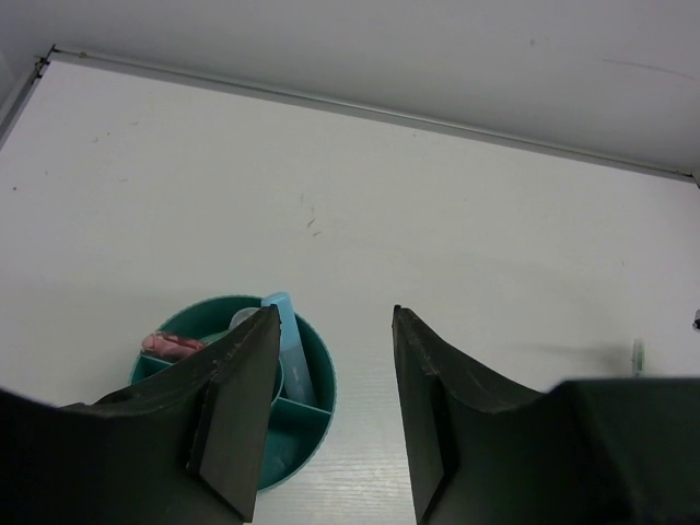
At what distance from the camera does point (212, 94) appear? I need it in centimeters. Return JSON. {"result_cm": 58.7}
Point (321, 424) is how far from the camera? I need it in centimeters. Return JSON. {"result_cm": 31.8}
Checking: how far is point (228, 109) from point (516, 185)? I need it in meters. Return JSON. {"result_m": 0.435}
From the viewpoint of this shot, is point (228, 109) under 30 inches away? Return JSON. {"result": true}
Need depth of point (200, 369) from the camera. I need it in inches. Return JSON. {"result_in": 3.6}
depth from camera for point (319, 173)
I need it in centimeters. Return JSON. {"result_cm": 56.1}
